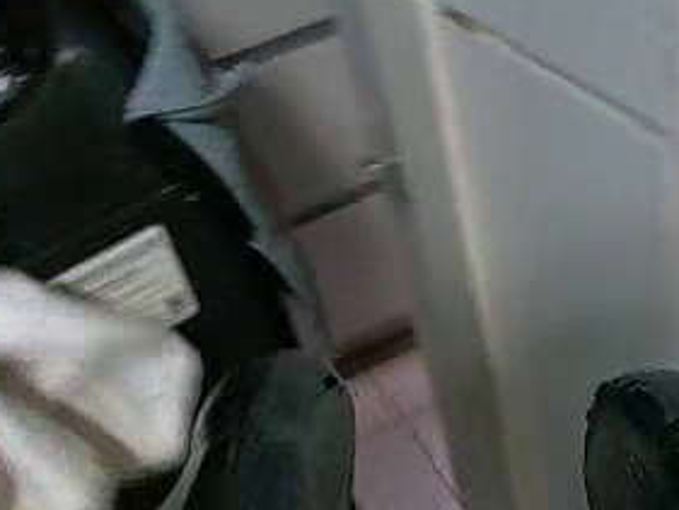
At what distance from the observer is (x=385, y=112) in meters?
0.334

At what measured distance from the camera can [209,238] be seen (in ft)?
1.368

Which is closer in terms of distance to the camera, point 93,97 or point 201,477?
point 201,477

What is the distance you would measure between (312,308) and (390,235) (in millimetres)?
119

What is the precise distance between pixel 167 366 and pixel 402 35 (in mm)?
186

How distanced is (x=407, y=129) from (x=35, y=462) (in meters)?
0.184

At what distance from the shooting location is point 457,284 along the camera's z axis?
36.8cm

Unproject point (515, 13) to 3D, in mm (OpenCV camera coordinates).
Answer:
(45, -61, 250)

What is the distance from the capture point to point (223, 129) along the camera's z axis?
0.419 meters

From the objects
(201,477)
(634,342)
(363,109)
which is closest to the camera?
(201,477)

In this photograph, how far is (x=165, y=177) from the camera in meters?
0.397

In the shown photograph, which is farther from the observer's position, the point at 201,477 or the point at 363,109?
the point at 363,109

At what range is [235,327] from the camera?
0.438 meters

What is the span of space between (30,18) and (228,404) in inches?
13.52

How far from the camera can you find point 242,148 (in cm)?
44.1

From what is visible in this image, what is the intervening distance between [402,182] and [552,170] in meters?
0.089

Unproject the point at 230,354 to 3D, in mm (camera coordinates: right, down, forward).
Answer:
(-49, 45, 440)

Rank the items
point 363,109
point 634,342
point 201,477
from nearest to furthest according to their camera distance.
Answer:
point 201,477 < point 634,342 < point 363,109

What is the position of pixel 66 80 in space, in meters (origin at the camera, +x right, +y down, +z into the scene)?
(-0.101, -0.064, 0.373)

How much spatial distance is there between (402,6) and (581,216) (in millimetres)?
92

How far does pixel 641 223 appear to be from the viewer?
23.1cm

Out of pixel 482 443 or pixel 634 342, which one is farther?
pixel 482 443

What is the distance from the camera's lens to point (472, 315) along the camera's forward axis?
37.3 centimetres
